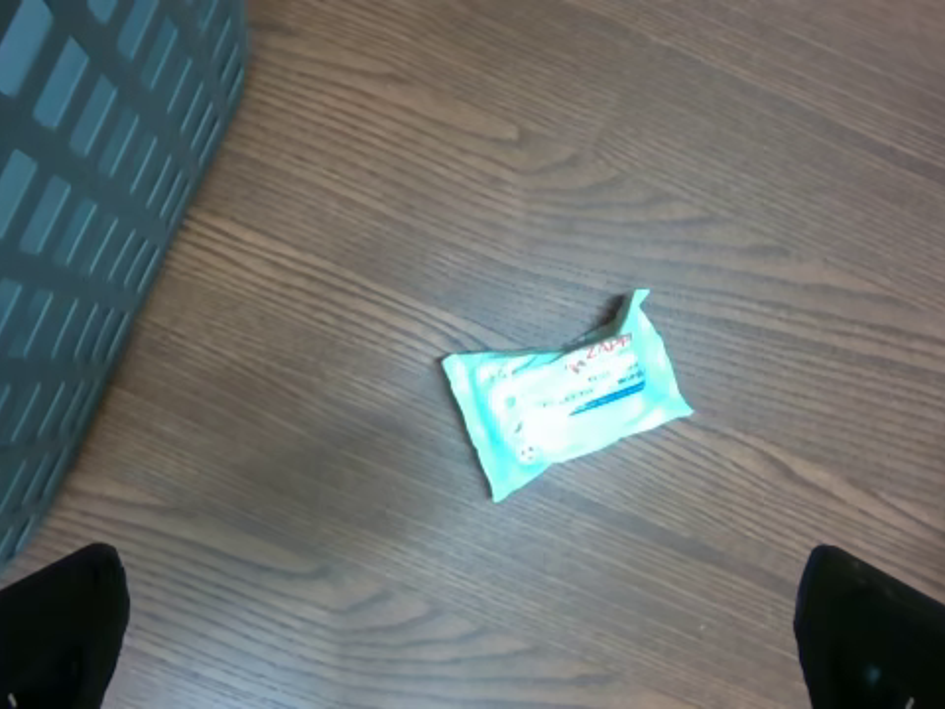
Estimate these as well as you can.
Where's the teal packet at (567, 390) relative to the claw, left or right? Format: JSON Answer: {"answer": "right"}
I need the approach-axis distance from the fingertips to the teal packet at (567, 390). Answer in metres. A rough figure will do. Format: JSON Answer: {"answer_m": 0.24}
